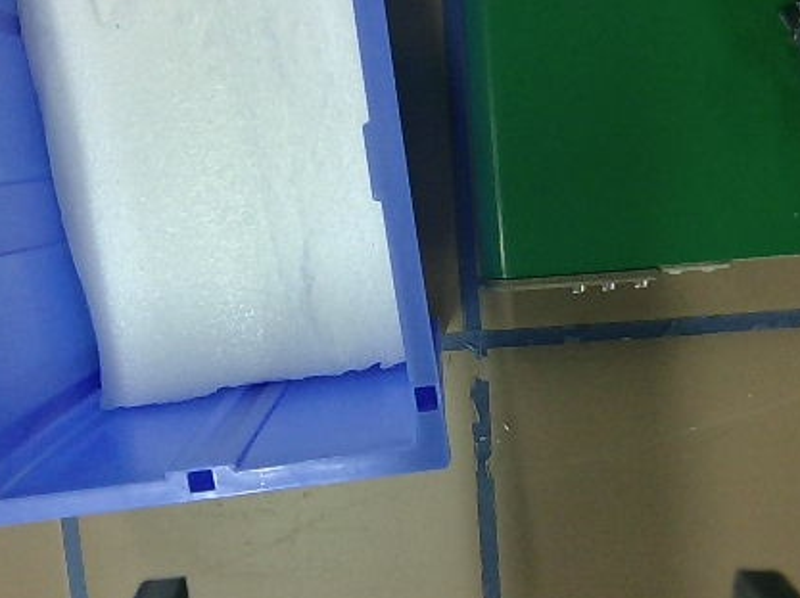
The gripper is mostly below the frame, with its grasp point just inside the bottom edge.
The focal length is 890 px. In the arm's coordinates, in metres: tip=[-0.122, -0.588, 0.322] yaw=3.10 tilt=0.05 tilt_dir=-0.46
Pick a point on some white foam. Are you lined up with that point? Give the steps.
White foam: pixel (185, 4)
Spot straight below the gripper: (442, 377)
Error right in the picture ≈ -0.122 m
Error up in the picture ≈ 0.168 m
Picture right, in the arm's axes = (cos(yaw), sin(yaw)) = (cos(3.10), sin(3.10)) = (-0.999, 0.042)
Picture up, in the arm's axes = (-sin(yaw), cos(yaw)) = (-0.042, -0.999)
Move = error right * picture right + error up * picture up = -0.122 * (-0.999, 0.042) + 0.168 * (-0.042, -0.999) = (0.115, -0.173) m
New position = tip + move = (-0.122, -0.588) + (0.115, -0.173) = (-0.007, -0.761) m
Distance to move = sqrt(0.115^2 + (-0.173)^2) = 0.208 m
Lined up (within 0.02 m)? 0.208 >= 0.02, so no
